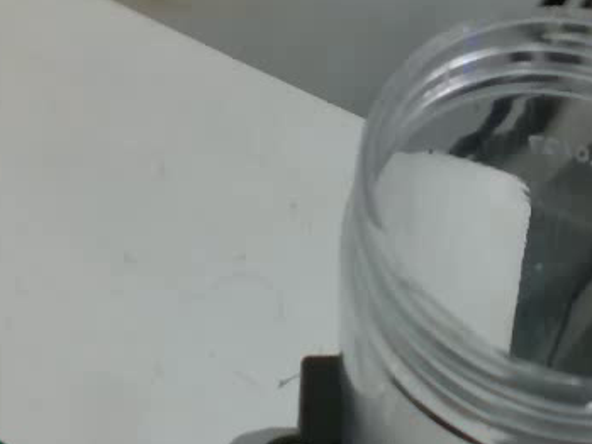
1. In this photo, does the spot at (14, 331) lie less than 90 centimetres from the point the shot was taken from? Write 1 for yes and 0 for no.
1
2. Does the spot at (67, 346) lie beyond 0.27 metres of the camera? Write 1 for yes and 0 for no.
1
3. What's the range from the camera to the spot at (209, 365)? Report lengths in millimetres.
619 millimetres.
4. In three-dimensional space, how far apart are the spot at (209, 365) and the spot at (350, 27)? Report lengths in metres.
0.588 metres.
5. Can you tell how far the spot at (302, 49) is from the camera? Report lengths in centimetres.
114.5 centimetres.
